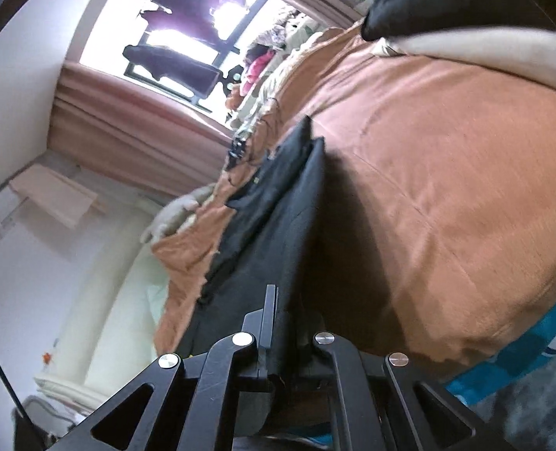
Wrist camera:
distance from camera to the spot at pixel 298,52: 95.4 centimeters
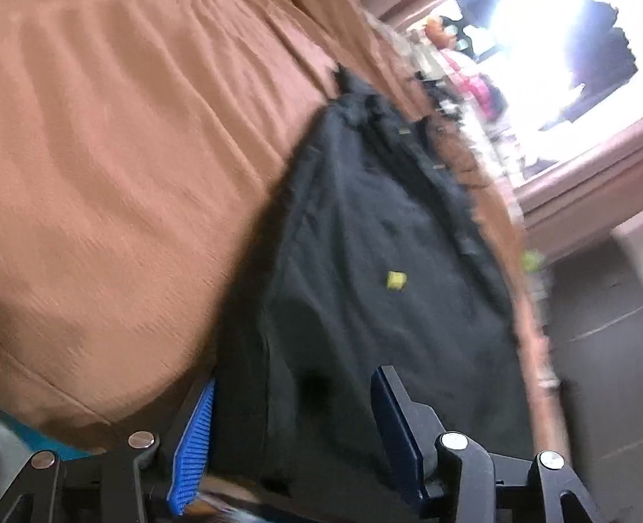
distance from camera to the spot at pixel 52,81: 10.4 centimeters
